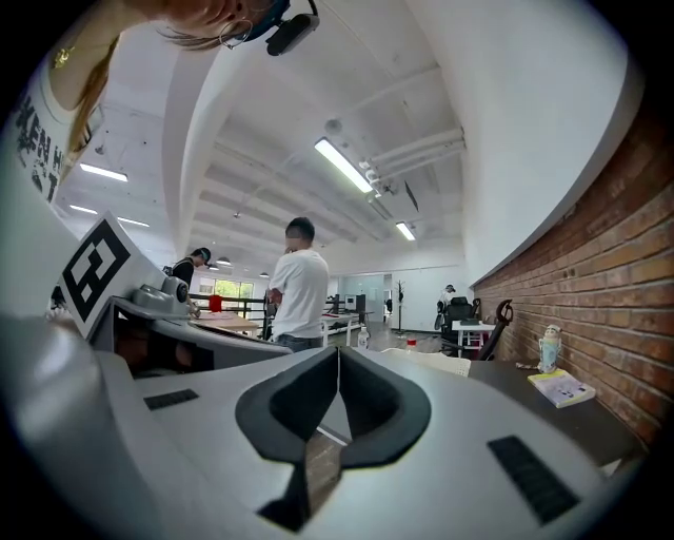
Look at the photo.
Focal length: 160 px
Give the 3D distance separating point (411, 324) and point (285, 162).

5.36 m.

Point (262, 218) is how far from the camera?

4.42 m.

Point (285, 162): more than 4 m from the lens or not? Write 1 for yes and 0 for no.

0

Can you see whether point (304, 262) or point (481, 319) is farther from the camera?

Point (481, 319).

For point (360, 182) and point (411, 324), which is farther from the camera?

Point (411, 324).

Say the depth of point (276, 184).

3.27 m.

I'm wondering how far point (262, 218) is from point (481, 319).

6.11 m.

